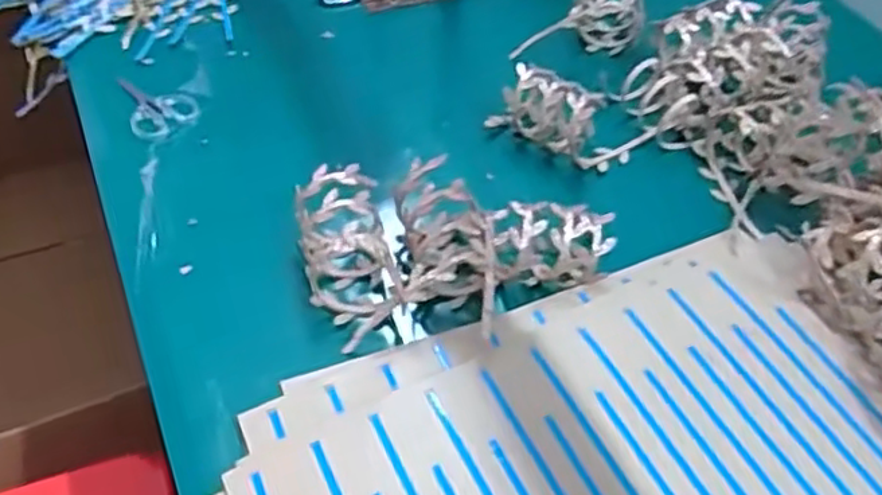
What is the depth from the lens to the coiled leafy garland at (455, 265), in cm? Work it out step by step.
Edges: (299, 249), (613, 216)
Actual size across the view ≈ 27.4 cm
Apparent size = sqrt((613 - 299)^2 + (249 - 216)^2) = 316 px
Focal length ≈ 790 px
Depth = focal length * actual size / apparent size = 790 * 27.4 / 316 = 68.5 cm
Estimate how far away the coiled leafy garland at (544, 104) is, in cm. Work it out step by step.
Edges: (502, 93), (594, 127)
Actual size across the view ≈ 10.0 cm
Apparent size = sqrt((594 - 502)^2 + (127 - 93)^2) = 98 px
Depth = focal length * actual size / apparent size = 790 * 10.0 / 98 = 80.6 cm
